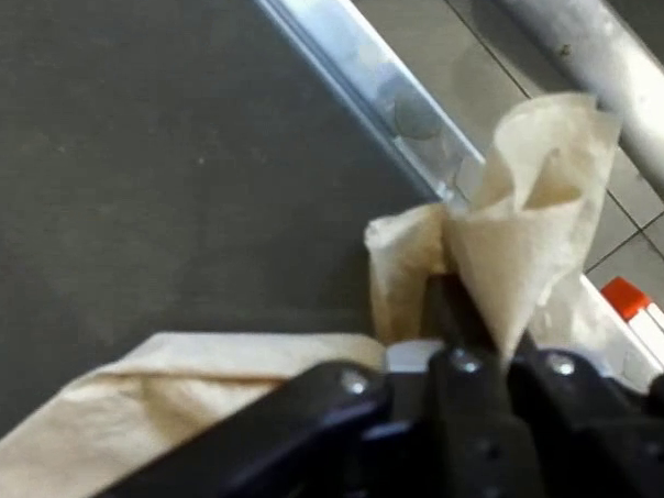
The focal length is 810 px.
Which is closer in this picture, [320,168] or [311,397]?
[311,397]

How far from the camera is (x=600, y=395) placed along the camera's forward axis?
0.119 metres

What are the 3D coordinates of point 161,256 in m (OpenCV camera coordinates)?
(-0.038, 0.002, 0.178)

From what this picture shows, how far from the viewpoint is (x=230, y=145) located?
172mm

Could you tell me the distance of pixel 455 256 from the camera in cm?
15.0

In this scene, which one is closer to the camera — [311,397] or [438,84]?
[311,397]

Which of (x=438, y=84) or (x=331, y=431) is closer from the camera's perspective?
(x=331, y=431)

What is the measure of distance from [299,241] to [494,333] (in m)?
0.053

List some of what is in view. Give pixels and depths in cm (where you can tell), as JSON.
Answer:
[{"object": "napkin", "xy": [128, 424]}, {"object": "smooth dark grey counter", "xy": [39, 139], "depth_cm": 17.6}]

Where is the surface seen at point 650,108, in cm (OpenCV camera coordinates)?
(9.5, -4.2, 24.3)

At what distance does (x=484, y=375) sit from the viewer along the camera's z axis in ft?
0.406

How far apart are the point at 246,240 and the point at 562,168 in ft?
0.224

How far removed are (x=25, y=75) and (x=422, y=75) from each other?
2.914 ft

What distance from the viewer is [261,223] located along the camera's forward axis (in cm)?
17.5

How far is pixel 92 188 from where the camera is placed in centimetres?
17.7

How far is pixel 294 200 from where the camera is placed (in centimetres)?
17.3

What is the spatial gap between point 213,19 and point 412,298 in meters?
0.071

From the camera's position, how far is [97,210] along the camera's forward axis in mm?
178
